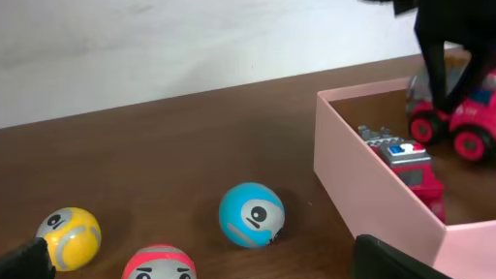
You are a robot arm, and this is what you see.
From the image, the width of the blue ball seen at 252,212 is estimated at 6 cm.
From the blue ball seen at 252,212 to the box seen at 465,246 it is 14 cm.
